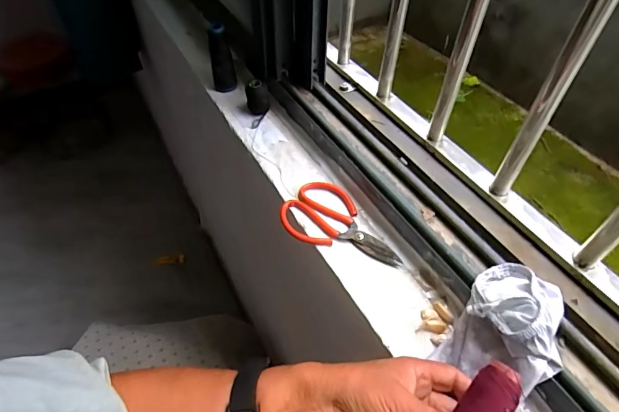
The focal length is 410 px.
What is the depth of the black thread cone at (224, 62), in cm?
67.4
